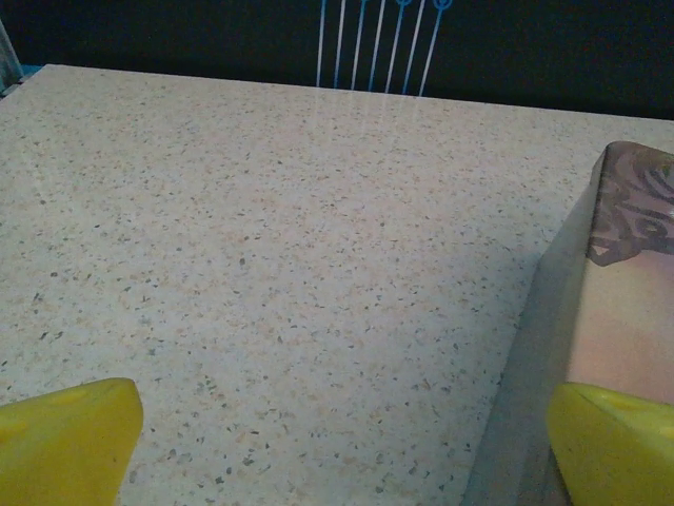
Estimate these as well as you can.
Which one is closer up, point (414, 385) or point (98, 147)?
Point (414, 385).
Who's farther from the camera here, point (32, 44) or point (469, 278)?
Point (32, 44).
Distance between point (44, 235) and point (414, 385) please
22.6 cm.
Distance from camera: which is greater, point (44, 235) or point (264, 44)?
Point (264, 44).
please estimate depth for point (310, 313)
21.8 cm.
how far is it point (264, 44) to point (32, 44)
23.1 cm.
